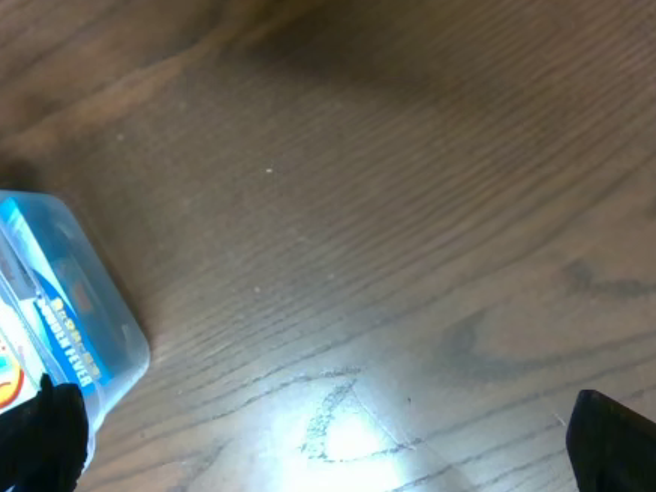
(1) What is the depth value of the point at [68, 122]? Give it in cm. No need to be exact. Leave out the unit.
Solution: 25
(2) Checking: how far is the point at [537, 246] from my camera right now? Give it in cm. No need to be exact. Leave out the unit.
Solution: 26
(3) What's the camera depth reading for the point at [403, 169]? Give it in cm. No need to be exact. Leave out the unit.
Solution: 25
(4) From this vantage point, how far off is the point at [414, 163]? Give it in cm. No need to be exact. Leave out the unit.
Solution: 25
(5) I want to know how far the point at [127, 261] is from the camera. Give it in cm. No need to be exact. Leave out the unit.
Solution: 26
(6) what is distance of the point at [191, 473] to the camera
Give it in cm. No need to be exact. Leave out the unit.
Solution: 27
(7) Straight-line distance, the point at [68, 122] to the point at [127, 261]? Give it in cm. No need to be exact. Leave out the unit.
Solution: 8
